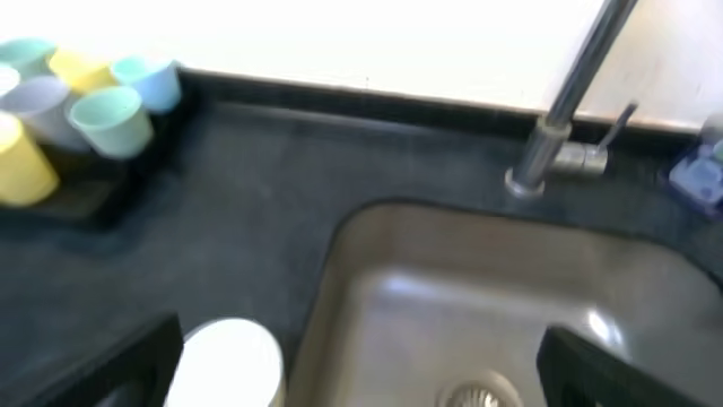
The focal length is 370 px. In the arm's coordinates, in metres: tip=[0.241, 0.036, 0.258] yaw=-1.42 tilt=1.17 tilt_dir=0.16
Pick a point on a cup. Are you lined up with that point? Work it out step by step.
Cup: at (226, 362)
Spot straight below the gripper: below the picture
Error right in the picture: about -0.090 m
Error up in the picture: about 0.037 m
Picture right, in the arm's axes = (cos(yaw), sin(yaw)) = (cos(-1.42), sin(-1.42)) = (0.150, -0.989)
Picture up, in the arm's axes = (-sin(yaw), cos(yaw)) = (0.989, 0.150)
Move = error right * picture right + error up * picture up = -0.090 * (0.150, -0.989) + 0.037 * (0.989, 0.150) = (0.023, 0.095) m
Goal = tip + move = (0.241, 0.036) + (0.023, 0.095) = (0.264, 0.131) m
Distance to move = sqrt(0.023^2 + 0.095^2) = 0.098 m
Lined up (within 0.02 m)? 0.098 >= 0.02, so no
